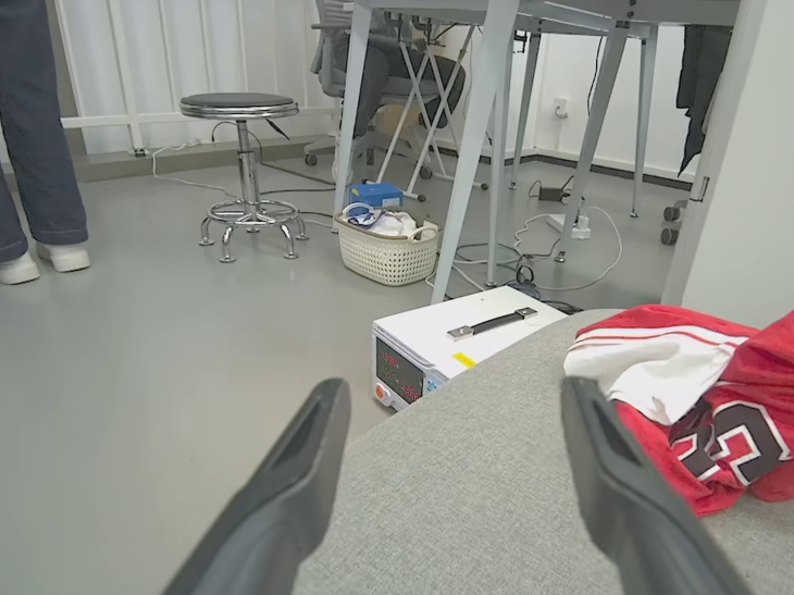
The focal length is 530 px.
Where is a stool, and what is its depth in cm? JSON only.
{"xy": [251, 212], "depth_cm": 167.1}
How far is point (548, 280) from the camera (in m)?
1.653
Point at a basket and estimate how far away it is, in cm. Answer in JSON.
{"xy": [392, 259], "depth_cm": 146.7}
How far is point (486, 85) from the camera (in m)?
1.049
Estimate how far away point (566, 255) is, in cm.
185.7
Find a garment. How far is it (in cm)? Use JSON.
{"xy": [10, 47], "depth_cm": 109.5}
